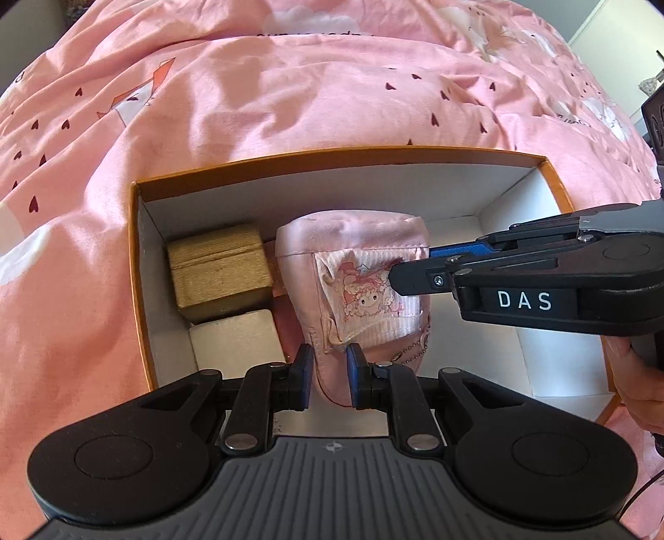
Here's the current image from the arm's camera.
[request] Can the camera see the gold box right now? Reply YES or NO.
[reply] YES
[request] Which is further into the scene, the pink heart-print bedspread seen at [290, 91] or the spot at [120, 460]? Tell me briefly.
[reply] The pink heart-print bedspread seen at [290, 91] is further away.
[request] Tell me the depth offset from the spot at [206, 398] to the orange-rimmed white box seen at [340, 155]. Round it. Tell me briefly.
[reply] Around 8 centimetres deeper.
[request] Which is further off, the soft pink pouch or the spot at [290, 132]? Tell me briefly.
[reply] The spot at [290, 132] is further.
